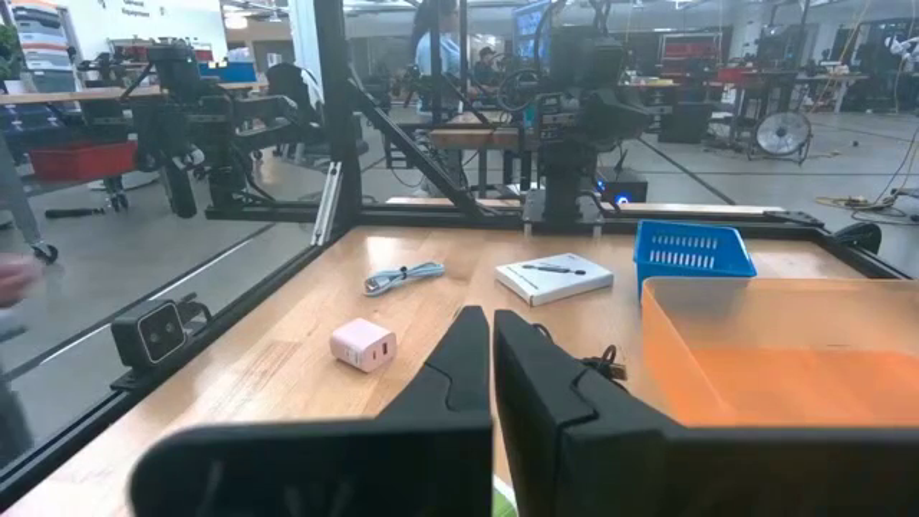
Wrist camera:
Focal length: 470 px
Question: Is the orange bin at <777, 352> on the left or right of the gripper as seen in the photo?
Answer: Right.

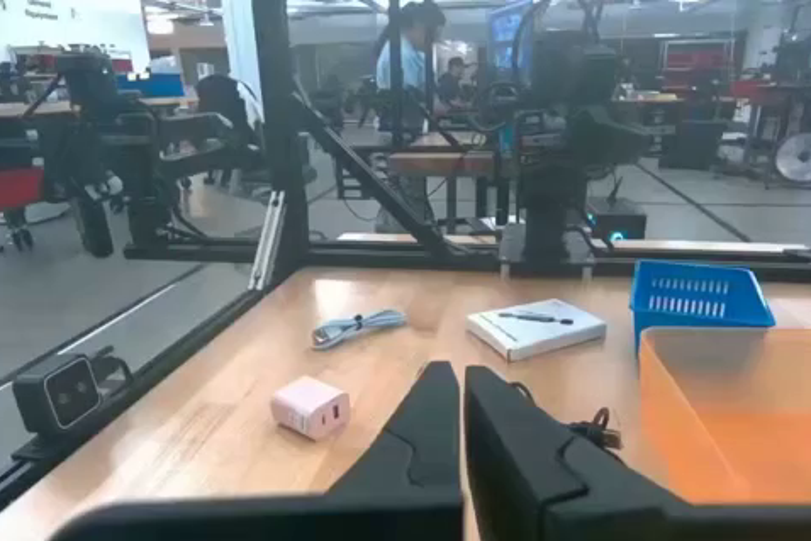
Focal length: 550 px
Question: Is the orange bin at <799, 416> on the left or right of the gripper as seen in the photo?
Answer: Right.

